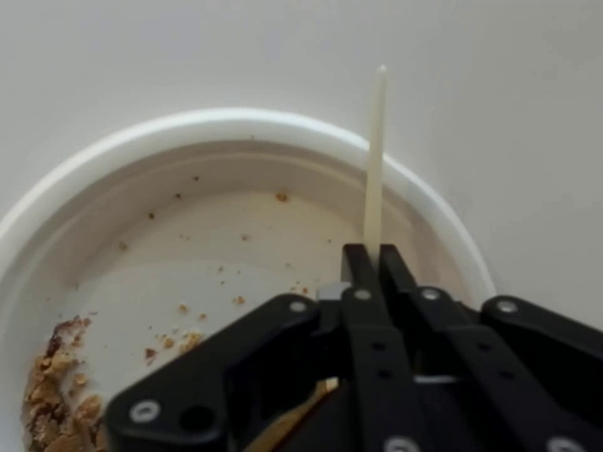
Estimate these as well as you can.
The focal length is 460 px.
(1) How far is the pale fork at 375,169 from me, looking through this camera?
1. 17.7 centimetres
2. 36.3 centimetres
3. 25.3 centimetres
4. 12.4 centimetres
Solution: 1. 17.7 centimetres
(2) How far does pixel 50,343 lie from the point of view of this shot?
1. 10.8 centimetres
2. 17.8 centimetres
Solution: 2. 17.8 centimetres
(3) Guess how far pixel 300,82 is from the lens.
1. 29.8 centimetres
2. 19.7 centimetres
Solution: 2. 19.7 centimetres
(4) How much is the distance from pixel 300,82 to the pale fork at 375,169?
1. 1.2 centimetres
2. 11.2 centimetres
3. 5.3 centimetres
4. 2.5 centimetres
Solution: 3. 5.3 centimetres
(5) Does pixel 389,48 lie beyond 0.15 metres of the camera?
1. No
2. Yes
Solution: 2. Yes
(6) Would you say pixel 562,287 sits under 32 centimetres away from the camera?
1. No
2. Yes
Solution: 2. Yes
